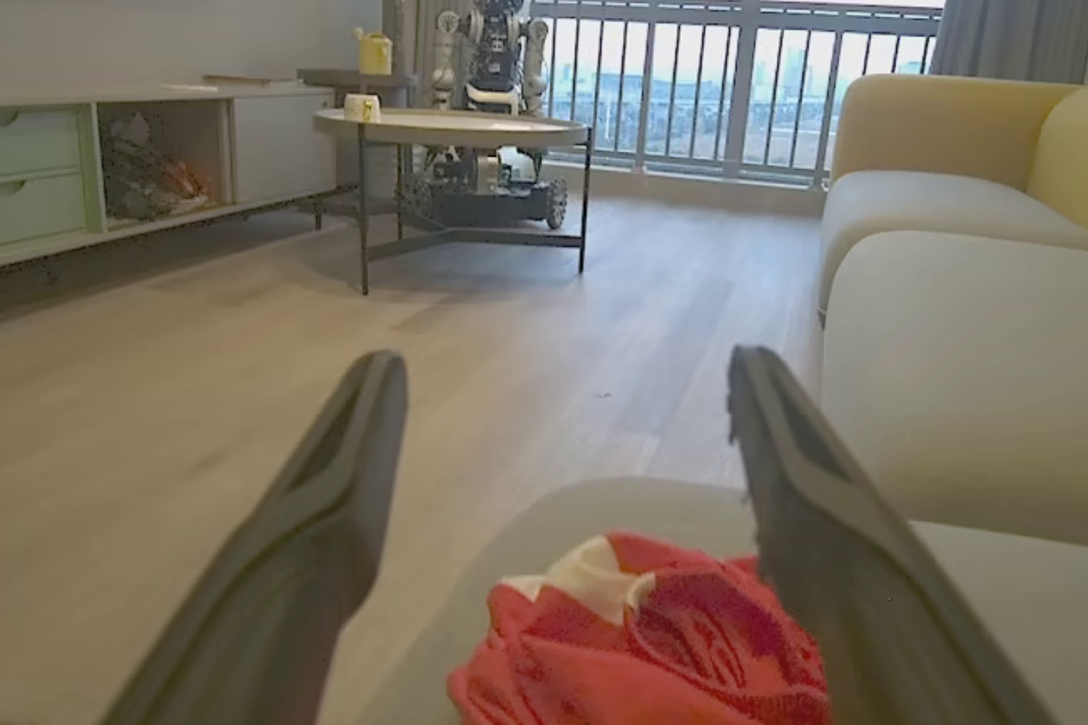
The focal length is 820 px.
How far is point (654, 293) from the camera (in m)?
2.432
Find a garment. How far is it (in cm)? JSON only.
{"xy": [637, 690], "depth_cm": 30.8}
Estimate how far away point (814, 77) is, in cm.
393.8
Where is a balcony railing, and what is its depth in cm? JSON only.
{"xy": [704, 81], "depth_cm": 411.9}
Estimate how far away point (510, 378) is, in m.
1.754
